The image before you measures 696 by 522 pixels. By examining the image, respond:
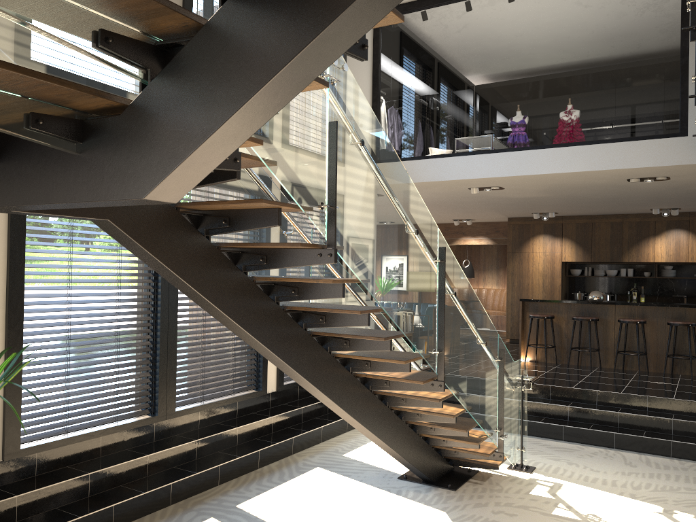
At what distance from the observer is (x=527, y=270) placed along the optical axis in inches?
509

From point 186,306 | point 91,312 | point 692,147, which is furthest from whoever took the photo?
point 692,147

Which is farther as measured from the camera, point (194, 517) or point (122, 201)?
point (194, 517)

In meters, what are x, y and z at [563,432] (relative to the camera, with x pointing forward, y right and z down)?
(7.15, 2.56, 1.94)

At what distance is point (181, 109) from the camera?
1.56 metres

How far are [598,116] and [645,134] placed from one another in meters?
3.88

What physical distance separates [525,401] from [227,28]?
17.8 feet

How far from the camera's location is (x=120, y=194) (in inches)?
66.2

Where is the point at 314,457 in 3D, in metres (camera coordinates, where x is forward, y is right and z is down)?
(6.33, -0.35, 1.97)

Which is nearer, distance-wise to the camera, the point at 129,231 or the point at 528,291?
the point at 129,231

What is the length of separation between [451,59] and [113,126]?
32.7 metres

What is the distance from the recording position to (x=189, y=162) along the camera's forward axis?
1.57m

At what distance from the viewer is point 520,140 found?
27.4 metres

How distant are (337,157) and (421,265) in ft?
3.95

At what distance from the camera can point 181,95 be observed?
1566 mm

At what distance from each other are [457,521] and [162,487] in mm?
2376

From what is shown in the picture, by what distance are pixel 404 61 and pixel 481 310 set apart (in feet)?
95.2

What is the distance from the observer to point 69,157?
1801 millimetres

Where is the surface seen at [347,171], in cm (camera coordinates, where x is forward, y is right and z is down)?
(319, 0, -52)

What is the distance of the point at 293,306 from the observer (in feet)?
11.8

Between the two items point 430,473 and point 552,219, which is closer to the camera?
point 430,473

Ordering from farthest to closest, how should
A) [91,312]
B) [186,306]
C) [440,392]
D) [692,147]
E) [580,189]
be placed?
1. [580,189]
2. [692,147]
3. [186,306]
4. [91,312]
5. [440,392]

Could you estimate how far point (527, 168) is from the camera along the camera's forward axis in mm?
7695
